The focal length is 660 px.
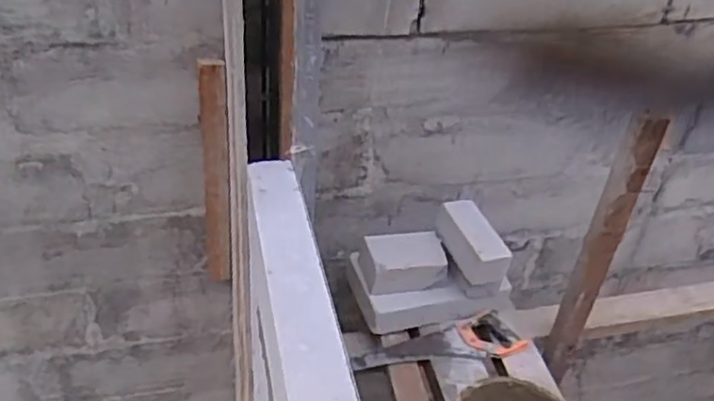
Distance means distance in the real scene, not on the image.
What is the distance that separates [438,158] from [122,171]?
719mm

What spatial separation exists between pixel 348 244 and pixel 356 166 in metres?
0.222

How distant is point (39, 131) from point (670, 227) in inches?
68.36

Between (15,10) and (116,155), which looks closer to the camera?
(15,10)

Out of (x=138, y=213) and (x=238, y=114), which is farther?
(x=138, y=213)

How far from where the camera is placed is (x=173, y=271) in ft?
5.235

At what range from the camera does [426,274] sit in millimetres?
1470

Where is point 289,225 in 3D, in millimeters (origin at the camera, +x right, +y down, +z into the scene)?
(-98, 36, 965)

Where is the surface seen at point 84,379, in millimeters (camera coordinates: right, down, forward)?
(-710, 467, 1720)

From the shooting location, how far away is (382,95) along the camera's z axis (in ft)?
4.787

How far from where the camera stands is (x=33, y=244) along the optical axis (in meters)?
1.445

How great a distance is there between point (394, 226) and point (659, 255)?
966 mm

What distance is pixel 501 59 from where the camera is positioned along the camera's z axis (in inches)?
58.76

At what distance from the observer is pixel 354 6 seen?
1.302 metres

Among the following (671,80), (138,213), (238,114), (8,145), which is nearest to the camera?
(238,114)

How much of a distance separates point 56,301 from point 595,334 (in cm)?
131.7

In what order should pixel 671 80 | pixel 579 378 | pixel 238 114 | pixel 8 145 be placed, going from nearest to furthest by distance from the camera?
pixel 238 114
pixel 8 145
pixel 671 80
pixel 579 378

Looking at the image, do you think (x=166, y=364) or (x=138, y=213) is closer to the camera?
(x=138, y=213)

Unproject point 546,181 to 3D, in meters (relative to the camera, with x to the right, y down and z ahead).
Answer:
(0.500, -0.051, 1.740)

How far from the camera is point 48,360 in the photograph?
1.647 metres

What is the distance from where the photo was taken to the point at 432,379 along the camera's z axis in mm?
1388

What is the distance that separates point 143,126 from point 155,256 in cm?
35.4

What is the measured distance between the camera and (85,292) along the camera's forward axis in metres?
1.564
